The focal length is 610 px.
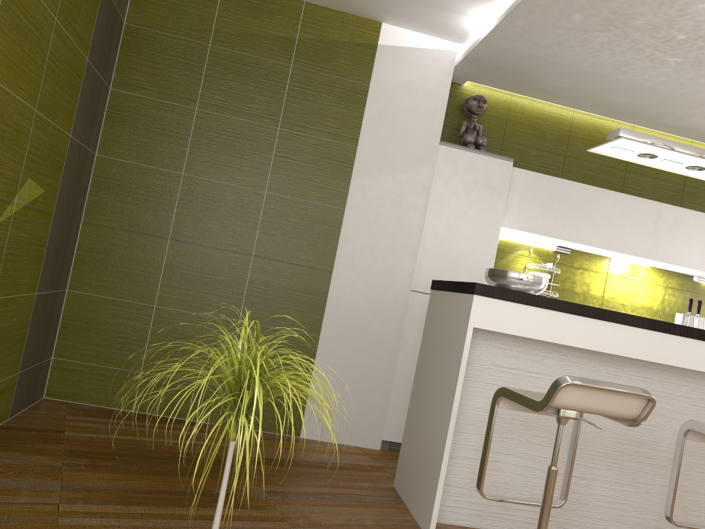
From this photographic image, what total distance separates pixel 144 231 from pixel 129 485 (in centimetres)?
167

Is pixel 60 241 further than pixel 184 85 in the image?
No

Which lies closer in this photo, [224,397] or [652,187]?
[224,397]

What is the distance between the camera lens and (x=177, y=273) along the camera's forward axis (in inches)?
149

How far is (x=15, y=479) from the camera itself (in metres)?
2.42

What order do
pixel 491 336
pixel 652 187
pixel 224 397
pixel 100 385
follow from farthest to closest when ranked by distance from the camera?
pixel 652 187
pixel 100 385
pixel 491 336
pixel 224 397

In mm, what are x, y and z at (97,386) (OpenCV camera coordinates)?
(-1549, 738, 3708)

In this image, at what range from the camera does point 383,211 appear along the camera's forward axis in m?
4.01

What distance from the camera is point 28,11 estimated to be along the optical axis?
2406mm

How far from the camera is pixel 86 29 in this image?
3098 millimetres

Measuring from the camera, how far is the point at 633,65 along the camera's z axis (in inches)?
146

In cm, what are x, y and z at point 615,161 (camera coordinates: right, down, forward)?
(206, -81, 479)

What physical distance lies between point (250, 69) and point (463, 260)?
185cm

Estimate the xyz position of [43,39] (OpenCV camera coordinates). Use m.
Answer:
(-1.32, -0.96, 2.60)

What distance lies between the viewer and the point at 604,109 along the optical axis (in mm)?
4523

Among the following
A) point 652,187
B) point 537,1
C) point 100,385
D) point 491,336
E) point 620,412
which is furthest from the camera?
point 652,187

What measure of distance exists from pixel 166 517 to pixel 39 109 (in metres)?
1.83

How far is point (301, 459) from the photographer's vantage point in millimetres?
3442

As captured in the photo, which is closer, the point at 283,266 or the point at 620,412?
the point at 620,412

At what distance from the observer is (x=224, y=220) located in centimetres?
384

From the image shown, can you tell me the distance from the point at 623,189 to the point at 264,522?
378 centimetres

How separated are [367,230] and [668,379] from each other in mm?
1927

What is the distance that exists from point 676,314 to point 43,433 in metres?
4.46
